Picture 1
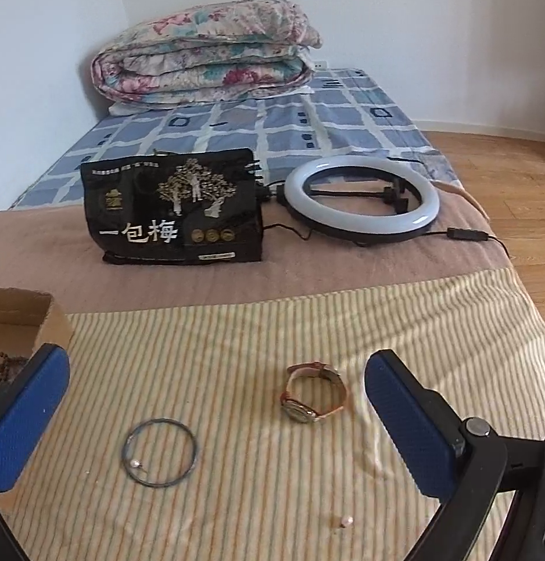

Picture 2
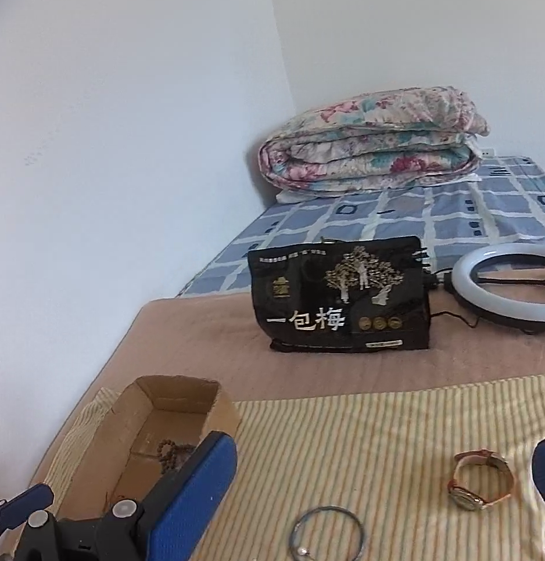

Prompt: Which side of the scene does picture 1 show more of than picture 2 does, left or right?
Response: Right

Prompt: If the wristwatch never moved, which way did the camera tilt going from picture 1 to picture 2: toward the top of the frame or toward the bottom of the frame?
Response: Toward the top of the frame

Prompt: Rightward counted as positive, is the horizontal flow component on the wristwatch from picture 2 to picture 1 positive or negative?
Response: Negative

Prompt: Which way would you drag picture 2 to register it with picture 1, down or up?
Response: Up

